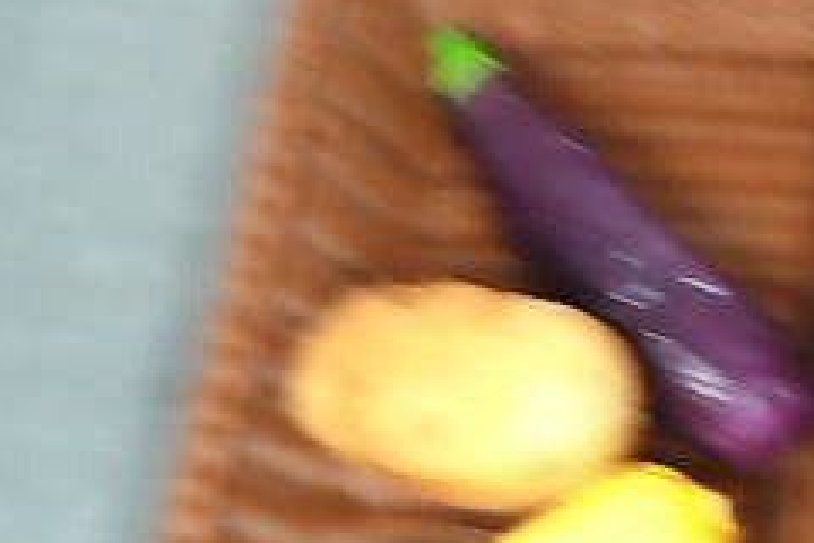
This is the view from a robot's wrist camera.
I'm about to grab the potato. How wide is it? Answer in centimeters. ~5.4cm.
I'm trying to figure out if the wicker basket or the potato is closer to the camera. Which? The potato.
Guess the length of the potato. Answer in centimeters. ~9.1cm.
